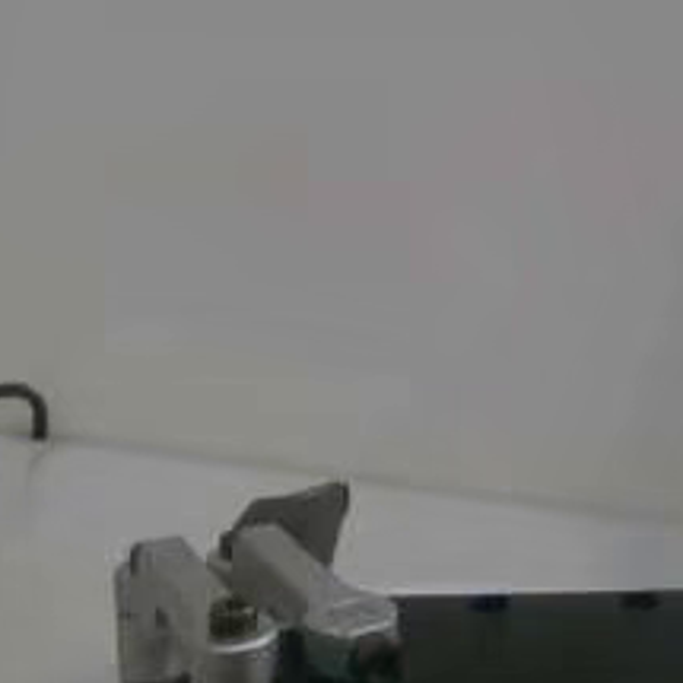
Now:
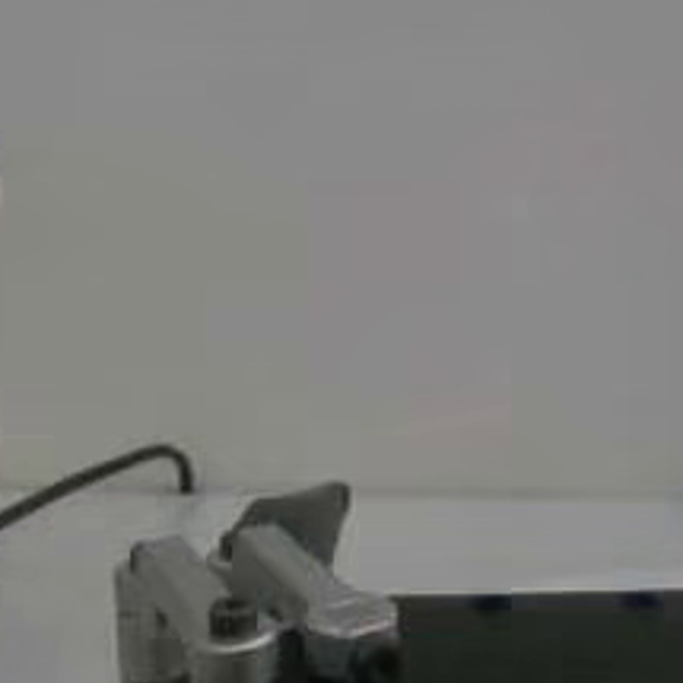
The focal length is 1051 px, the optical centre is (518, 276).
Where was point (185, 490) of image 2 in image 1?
[38, 436]
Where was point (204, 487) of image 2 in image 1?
[59, 435]
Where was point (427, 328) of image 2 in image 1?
[324, 299]
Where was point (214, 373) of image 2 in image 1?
[85, 315]
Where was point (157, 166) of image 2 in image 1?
[53, 83]
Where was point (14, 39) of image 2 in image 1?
out of view
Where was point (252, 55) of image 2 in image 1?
out of view
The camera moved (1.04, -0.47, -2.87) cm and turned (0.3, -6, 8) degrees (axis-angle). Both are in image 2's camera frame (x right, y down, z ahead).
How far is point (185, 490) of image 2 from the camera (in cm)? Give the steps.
Match in image 1: (38, 436)
Lens distortion: small
Corrected for the turn = (38, 436) rotated by (-0.3, 6, -8) degrees = (190, 490)
Disparity in x = 190 - 185 = 5 px, too small to triangulate
Estimated depth ≈ 59.5 cm
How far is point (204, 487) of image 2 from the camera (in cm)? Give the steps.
Match in image 1: (59, 435)
Lens distortion: small
Corrected for the turn = (59, 435) rotated by (-0.3, 6, -8) degrees = (210, 487)
Disparity in x = 210 - 204 = 6 px, too small to triangulate
Estimated depth ≈ 60.3 cm
